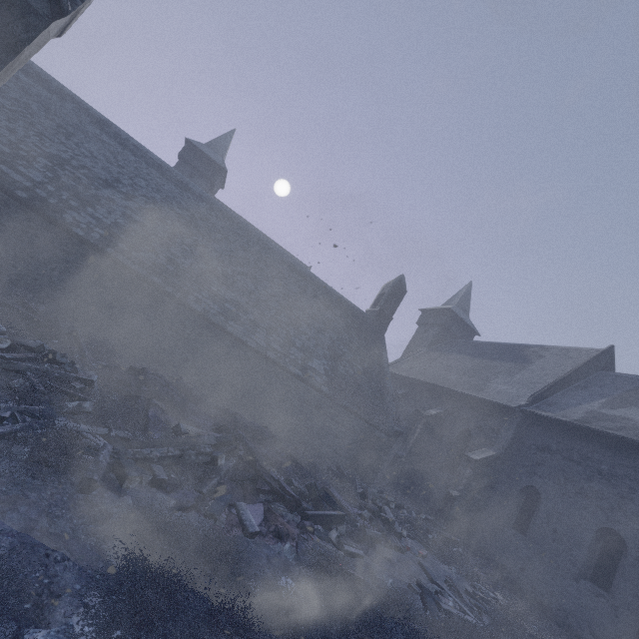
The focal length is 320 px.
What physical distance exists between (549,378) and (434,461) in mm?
7687

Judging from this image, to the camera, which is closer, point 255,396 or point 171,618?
point 171,618

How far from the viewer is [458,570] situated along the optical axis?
1116 centimetres

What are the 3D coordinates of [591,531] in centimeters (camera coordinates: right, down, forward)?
(969, 756, 1138)

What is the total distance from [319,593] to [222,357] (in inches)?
388

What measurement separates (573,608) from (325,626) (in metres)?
12.0

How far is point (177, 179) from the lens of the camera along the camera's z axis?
60.7ft

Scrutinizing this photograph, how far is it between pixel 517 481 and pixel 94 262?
64.9 feet

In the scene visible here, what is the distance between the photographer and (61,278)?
37.8ft

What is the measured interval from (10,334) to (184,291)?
7071 millimetres

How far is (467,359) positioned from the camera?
934 inches

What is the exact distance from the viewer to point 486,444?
16.1m

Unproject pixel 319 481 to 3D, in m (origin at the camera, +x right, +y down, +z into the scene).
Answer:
(-0.02, 4.96, 9.77)

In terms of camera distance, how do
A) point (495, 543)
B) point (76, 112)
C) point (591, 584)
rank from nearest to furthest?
point (591, 584) < point (495, 543) < point (76, 112)

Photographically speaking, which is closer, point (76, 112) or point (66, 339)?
point (66, 339)

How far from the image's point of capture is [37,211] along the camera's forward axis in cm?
1116

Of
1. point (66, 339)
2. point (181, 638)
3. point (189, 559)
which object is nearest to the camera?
point (181, 638)

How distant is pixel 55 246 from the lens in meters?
11.5

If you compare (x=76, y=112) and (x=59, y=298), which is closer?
(x=59, y=298)

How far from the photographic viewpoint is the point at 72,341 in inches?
364

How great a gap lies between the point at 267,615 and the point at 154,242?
45.3ft

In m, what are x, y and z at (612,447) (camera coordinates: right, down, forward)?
(11.26, 4.93, 12.27)

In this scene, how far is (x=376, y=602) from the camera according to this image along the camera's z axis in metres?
5.38
